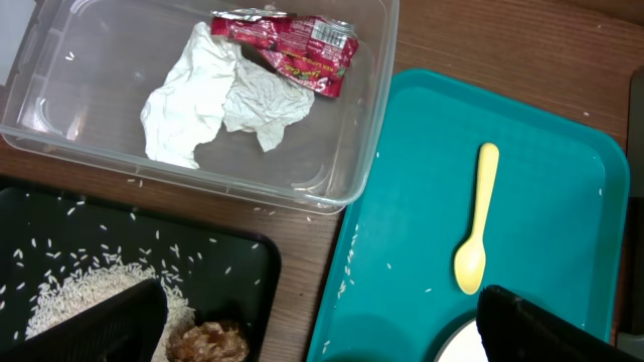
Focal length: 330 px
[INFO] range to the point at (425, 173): 0.35 meters
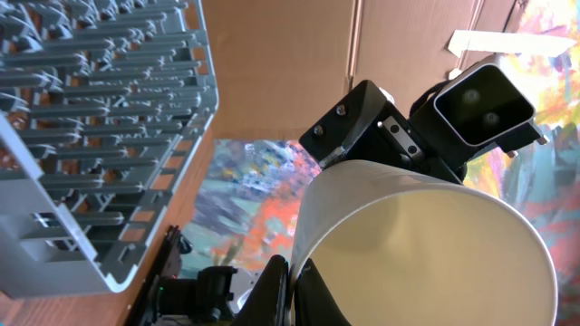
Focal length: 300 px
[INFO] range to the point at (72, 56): 0.31 meters
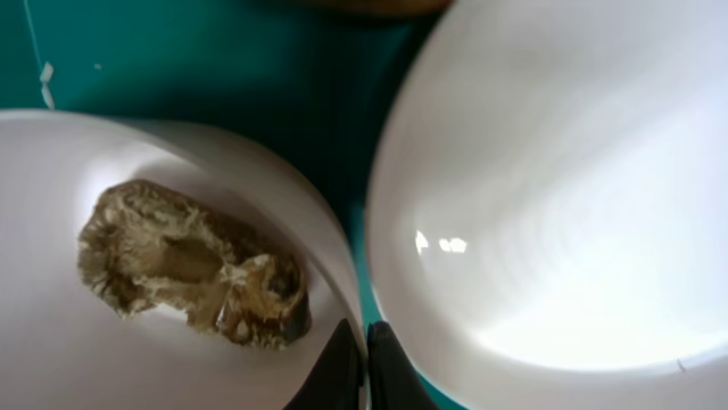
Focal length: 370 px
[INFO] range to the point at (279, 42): 0.10 meters
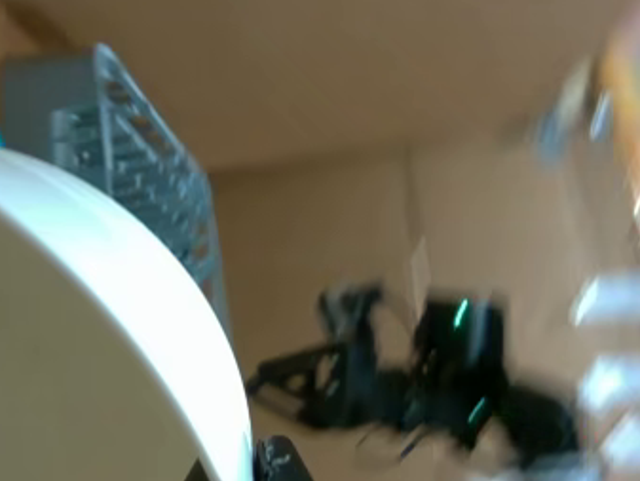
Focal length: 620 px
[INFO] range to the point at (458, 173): 1.23 meters
